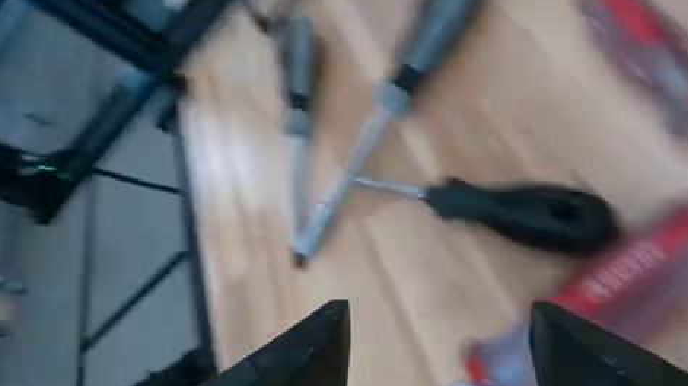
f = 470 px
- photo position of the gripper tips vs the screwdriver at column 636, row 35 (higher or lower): lower
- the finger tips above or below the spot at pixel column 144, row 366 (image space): above
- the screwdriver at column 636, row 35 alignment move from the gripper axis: 0.085 meters to the right; 0.065 meters up
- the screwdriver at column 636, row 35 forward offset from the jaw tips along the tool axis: 0.107 meters
